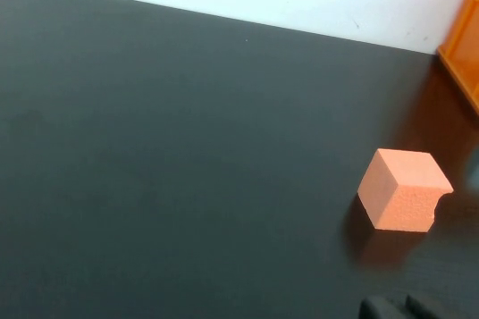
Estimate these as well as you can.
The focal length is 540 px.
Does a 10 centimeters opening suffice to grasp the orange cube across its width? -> Yes.
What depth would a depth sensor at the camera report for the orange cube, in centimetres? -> 32 centimeters.
